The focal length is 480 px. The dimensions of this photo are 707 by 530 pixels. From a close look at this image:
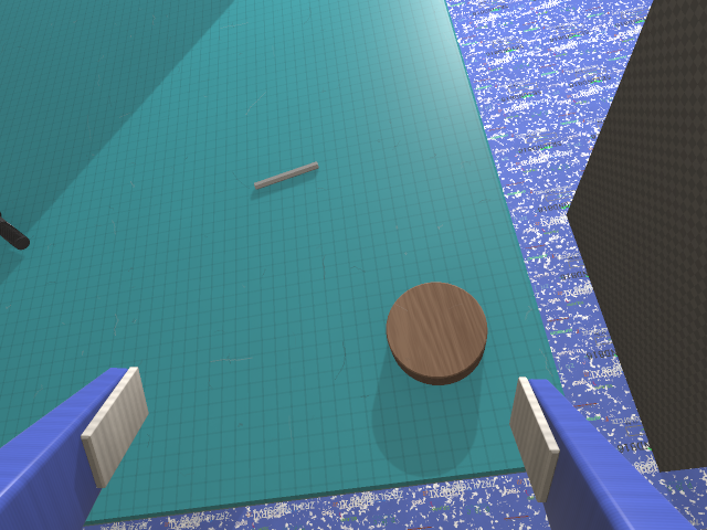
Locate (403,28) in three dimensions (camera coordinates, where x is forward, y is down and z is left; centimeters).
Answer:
(42.7, -21.1, -4.5)

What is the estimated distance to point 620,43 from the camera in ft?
4.88

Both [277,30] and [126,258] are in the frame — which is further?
[277,30]

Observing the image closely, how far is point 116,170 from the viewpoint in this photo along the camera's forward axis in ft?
1.36

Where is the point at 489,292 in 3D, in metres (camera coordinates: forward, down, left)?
(0.308, 0.017, -0.088)

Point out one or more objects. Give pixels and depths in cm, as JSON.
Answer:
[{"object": "cylinder", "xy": [436, 332], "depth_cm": 28.1}, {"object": "bolt", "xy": [12, 235], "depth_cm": 38.5}]

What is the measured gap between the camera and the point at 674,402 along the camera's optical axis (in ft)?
2.88

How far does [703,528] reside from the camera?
937 mm

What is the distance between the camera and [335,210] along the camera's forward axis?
14.05 inches

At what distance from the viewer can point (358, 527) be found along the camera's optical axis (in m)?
1.05

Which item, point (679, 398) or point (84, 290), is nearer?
point (84, 290)

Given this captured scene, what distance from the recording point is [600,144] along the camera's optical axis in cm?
99.1

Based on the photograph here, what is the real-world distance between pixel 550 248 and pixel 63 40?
3.654ft

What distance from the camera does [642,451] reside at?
101.1 cm

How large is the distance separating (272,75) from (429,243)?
22.4cm

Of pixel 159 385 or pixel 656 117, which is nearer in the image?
pixel 159 385

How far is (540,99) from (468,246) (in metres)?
1.32

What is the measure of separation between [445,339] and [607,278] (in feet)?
3.13
